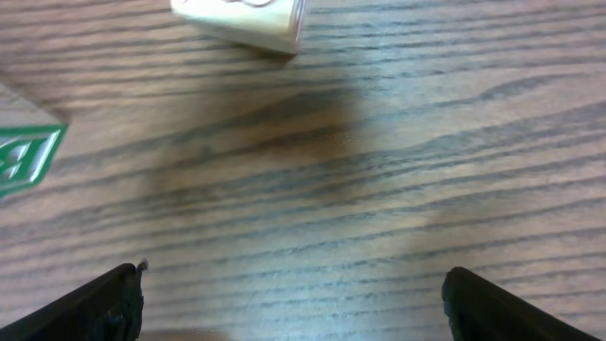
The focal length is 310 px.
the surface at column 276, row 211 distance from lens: 11.7 centimetres
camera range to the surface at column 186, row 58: 10.8 centimetres
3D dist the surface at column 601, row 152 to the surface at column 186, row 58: 14.9 centimetres
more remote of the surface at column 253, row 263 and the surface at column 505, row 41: The surface at column 253, row 263
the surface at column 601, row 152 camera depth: 10.6 centimetres
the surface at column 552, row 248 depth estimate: 11.3 centimetres
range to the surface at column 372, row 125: 10.9 centimetres
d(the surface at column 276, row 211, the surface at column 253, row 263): 2.4 centimetres
